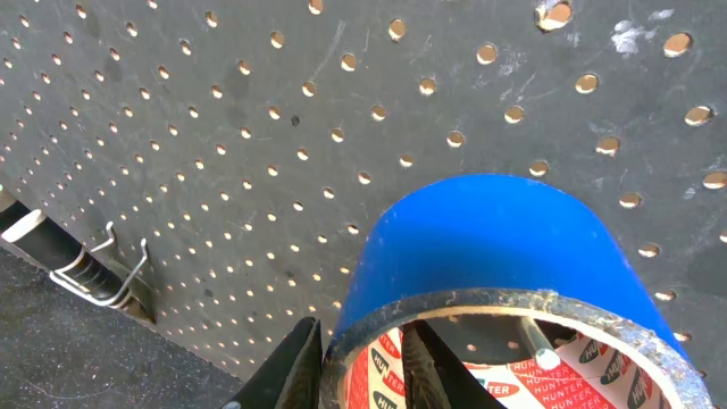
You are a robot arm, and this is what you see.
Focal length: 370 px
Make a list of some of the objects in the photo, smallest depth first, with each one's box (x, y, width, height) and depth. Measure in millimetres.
- black pegboard: [0, 0, 727, 404], 151 mm
- black cylindrical tool: [2, 209, 151, 114], 214 mm
- metal pegboard hook: [50, 223, 99, 84], 216 mm

